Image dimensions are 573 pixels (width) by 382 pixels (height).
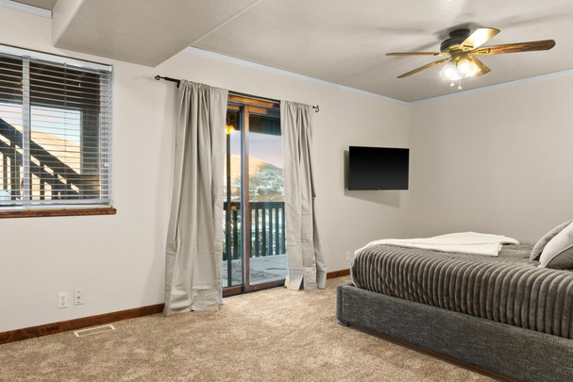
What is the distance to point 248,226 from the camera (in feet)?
15.5

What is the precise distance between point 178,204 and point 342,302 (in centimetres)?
168

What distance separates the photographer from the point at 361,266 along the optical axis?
3.47m

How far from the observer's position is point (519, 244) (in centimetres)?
381

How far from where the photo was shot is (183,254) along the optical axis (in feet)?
12.9

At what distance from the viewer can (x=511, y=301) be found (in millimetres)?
2587

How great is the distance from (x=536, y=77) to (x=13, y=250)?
5693 mm

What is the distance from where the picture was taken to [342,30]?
3675 millimetres

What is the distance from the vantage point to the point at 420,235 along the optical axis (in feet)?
21.0

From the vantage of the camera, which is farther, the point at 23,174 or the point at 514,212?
the point at 514,212

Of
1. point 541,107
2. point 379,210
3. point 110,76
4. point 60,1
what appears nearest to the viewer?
point 60,1

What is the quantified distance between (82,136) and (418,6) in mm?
2856

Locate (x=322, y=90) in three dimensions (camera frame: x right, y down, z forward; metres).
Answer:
(0.43, -1.27, 5.33)

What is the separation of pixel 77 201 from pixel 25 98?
90 cm

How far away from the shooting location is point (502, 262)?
9.45 feet

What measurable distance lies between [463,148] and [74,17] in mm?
4972

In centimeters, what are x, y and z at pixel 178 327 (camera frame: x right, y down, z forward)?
(-89, 112, 346)

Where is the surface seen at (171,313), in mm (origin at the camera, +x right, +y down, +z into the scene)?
(-1056, 1109, 3813)

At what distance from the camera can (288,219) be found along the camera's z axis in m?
4.80

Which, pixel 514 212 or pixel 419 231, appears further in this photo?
pixel 419 231

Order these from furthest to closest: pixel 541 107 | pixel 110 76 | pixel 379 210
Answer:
pixel 379 210 > pixel 541 107 > pixel 110 76

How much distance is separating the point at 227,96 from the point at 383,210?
3.02 m

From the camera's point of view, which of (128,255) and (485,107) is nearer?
(128,255)
